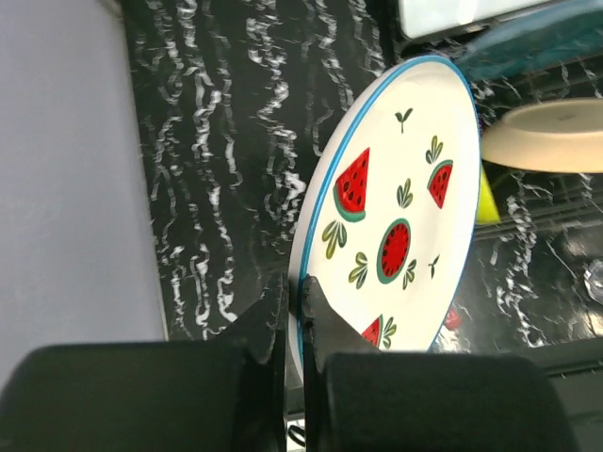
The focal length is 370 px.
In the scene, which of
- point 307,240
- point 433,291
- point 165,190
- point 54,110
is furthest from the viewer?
point 165,190

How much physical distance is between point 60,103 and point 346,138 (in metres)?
0.481

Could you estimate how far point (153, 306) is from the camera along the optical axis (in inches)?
21.92

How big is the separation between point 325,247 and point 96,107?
527 millimetres

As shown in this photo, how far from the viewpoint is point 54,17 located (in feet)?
1.591

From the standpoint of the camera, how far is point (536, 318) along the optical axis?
491mm

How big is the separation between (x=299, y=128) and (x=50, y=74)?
331mm

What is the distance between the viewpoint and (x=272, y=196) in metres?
0.554

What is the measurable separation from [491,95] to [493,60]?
0.229 feet

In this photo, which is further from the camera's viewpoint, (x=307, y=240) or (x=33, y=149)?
(x=33, y=149)

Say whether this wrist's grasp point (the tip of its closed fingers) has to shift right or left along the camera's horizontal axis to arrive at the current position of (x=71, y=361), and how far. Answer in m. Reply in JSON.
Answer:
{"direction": "left", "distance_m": 0.019}

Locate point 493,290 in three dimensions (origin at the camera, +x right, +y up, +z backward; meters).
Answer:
(0.262, -0.084, -0.502)

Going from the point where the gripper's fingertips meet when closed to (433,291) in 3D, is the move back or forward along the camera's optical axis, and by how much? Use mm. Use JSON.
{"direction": "forward", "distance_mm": 101}

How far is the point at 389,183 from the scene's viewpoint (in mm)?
184

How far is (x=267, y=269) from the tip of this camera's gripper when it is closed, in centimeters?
40.0

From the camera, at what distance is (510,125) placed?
0.410 metres

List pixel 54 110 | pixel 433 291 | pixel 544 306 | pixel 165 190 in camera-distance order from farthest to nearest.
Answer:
pixel 165 190 > pixel 544 306 > pixel 54 110 > pixel 433 291

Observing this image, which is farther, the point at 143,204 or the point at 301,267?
the point at 143,204

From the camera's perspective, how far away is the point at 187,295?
55.5cm

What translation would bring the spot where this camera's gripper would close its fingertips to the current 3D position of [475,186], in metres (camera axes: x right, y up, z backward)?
(0.119, 0.048, -0.099)

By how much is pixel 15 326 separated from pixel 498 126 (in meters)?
0.551

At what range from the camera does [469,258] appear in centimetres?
51.0

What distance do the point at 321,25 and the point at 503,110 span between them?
0.992ft

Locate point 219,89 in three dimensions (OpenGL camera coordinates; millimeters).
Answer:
(-134, 223, -583)

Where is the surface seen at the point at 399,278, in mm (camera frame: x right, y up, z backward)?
(58, -29, -221)

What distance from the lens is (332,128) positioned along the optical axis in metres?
0.553

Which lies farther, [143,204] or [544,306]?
[143,204]
